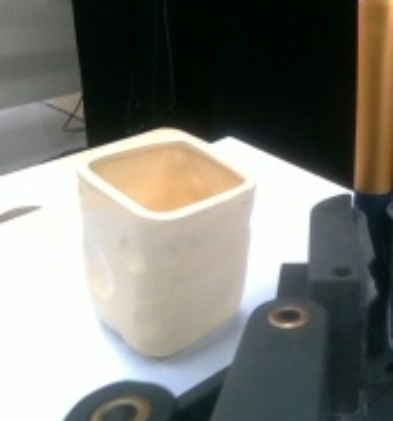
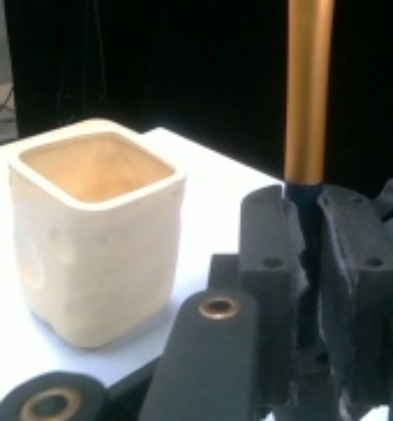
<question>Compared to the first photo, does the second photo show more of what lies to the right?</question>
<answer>yes</answer>
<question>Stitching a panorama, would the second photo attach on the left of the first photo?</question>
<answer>no</answer>
